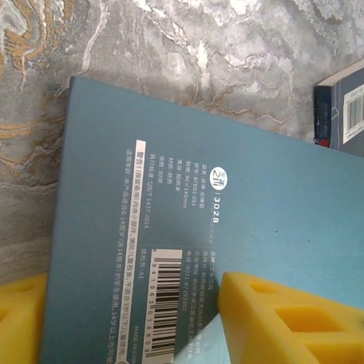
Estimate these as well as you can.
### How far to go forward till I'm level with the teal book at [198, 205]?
0.009 m

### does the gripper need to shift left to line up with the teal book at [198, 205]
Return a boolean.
false

